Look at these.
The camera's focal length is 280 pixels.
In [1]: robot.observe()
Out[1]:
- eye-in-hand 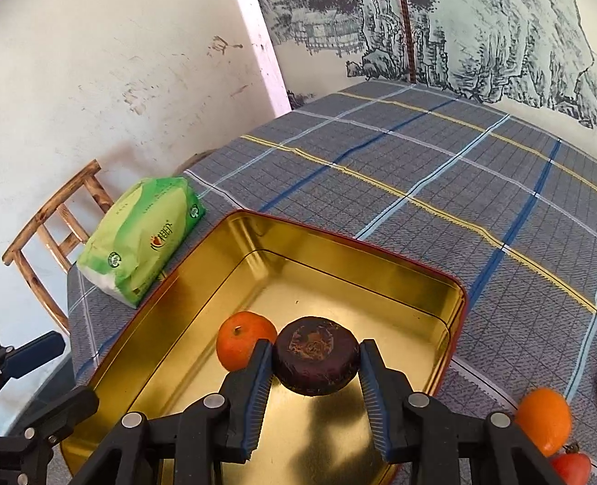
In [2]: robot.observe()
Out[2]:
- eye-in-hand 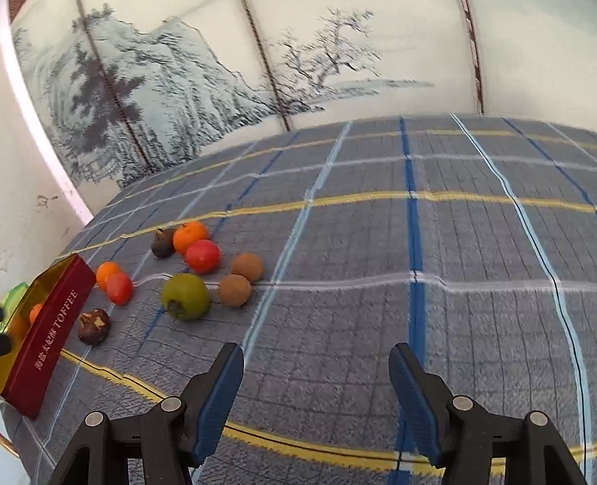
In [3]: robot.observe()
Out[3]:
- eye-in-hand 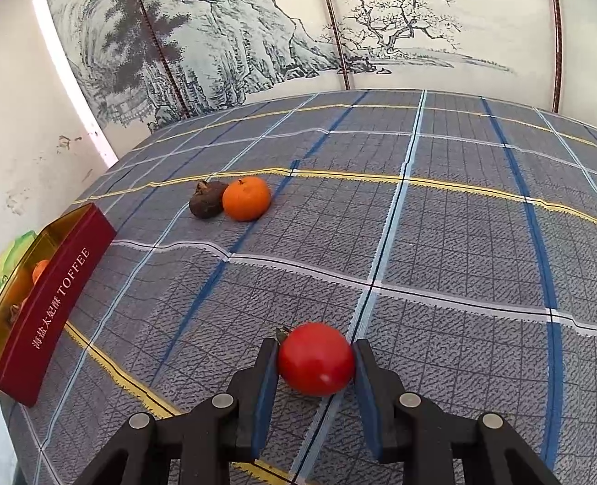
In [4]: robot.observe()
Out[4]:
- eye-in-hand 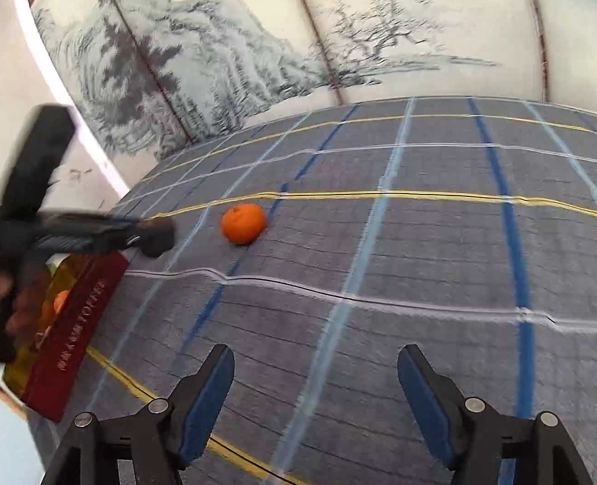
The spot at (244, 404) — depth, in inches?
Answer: about 5 in
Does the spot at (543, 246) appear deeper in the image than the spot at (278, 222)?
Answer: no
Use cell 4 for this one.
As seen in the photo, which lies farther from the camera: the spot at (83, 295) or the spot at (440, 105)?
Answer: the spot at (440, 105)
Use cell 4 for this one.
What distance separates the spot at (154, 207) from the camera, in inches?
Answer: about 18 in
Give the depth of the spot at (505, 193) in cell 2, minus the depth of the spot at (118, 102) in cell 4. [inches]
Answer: -22 in
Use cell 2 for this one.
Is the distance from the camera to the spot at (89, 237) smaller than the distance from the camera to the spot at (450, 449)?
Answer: no
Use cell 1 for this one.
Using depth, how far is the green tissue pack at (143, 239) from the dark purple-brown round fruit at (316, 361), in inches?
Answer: about 8 in
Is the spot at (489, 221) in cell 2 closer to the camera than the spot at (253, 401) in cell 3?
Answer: no
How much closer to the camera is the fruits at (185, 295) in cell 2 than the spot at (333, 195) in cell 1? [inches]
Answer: 3 in
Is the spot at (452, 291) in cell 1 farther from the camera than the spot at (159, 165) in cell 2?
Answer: no
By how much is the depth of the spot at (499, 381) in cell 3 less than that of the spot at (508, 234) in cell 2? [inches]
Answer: 3 in
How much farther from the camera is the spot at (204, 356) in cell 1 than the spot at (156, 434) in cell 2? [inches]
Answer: 5 in
